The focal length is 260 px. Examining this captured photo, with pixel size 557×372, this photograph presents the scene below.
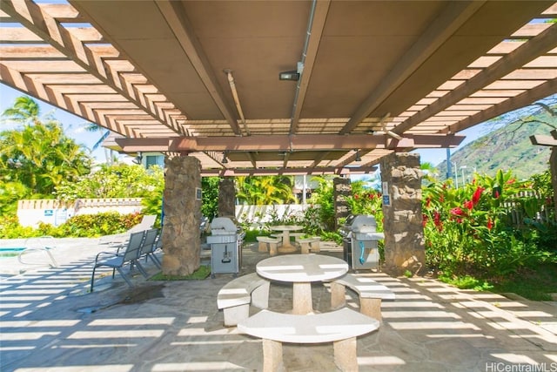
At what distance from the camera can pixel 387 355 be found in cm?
262

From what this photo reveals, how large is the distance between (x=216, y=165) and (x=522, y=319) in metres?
9.17

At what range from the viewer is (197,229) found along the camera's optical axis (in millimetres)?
5883

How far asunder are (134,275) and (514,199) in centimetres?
841

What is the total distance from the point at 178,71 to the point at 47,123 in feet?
74.2

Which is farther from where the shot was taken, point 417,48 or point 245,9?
point 417,48

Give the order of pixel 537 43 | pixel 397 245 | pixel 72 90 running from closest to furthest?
1. pixel 537 43
2. pixel 72 90
3. pixel 397 245

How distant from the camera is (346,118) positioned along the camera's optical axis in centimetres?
520

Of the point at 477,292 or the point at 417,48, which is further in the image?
the point at 477,292

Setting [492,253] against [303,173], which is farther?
[303,173]

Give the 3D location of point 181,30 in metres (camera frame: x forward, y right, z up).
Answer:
(2.28, -0.86, 1.38)

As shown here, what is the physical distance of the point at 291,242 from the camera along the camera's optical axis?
990 centimetres

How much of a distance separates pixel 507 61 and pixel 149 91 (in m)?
4.72

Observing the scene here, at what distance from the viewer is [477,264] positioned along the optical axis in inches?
202

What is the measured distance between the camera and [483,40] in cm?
268

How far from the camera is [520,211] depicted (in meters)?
5.32

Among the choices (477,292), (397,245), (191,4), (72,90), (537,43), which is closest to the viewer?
(191,4)

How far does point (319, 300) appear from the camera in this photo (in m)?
4.10

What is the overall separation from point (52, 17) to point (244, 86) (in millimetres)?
2093

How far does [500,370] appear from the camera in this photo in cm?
233

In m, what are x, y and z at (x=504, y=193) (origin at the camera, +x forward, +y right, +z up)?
(5.24, 4.60, -0.16)

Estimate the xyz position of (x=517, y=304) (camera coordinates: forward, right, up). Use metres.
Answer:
(3.83, 3.56, -1.76)

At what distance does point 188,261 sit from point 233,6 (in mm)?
4951
